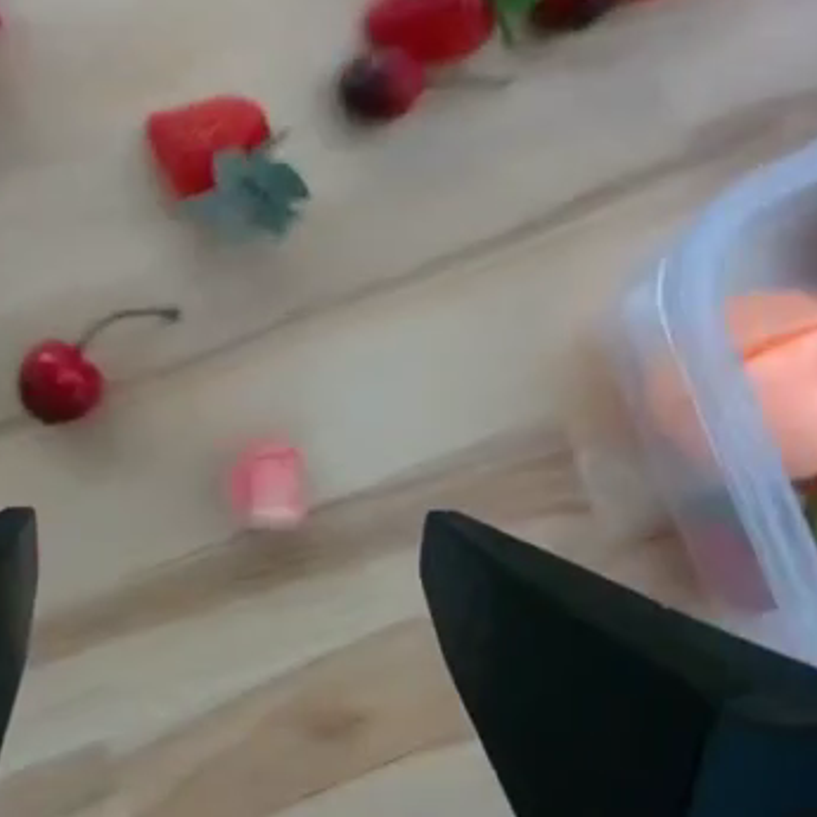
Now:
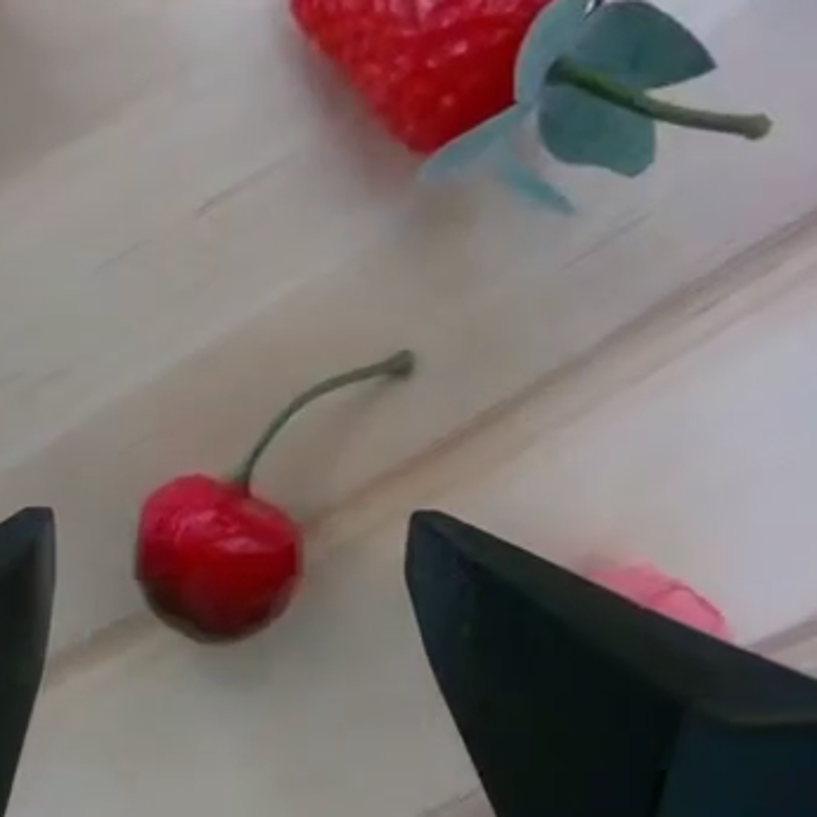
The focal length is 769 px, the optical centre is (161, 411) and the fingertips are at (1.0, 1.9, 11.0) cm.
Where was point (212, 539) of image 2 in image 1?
[57, 372]
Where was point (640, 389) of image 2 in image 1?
[287, 353]
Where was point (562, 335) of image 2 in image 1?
[253, 317]
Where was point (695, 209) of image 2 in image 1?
[318, 268]
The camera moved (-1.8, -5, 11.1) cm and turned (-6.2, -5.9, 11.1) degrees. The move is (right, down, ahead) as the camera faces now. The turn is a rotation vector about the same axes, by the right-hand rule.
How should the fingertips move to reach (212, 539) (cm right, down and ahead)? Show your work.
Same point in image 1: (57, 372)
Lens distortion: small
Corrected for the turn = (57, 372) rotated by (6.2, 5.9, -11.1) degrees = (122, 302)
Parallax in y = 302 - 539 = -237 px
Pixels from centre = 302 - 411 = -109 px
Depth = (focal length * move down - pixels from centre * move ahead) / parallax = (769 * (-5) - (-109) * 11.1) / (-237) = (-3845 - (-1209.9)) / (-237) = -2635.1 / (-237) = 11.1 cm
Right of the camera = (x - centre x) * depth / focal length = (212 - 161) * 11.1 / 769 = 0.7 cm
Down from the camera = (y - centre y) * depth / focal length = (539 - 411) * 11.1 / 769 = 1.8 cm
From the fingertips = (right, down, depth) - fingertips = (0.7, 1.8, 11.1) - (1.0, 1.9, 11.0) = (-0.3, -0.1, 0.1) cm
Between the fingers? yes
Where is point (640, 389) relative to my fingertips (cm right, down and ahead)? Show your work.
Same point in image 1: (287, 353)
Lens distortion: small
Corrected for the turn = (287, 353) rotated by (6.2, 5.9, -11.1) degrees = (350, 234)
Parallax in x = 350 - 640 = -290 px
Pixels from centre = 350 - 161 = 189 px
Depth = (focal length * move right - pixels from centre * move ahead) / parallax = (769 * (-1.8) - 189 * 11.1) / (-290) = (-1384.2 - 2097.9) / (-290) = -3482.1 / (-290) = 12.0 cm
Right of the camera = (x - centre x) * depth / focal length = (640 - 161) * 12.0 / 769 = 7.5 cm
Down from the camera = (y - centre y) * depth / focal length = (389 - 411) * 12.0 / 769 = -0.3 cm
From the fingertips = (right, down, depth) - fingertips = (7.5, -0.3, 12.0) - (1.0, 1.9, 11.0) = (6.5, -2.2, 1.0) cm
Between the fingers? no
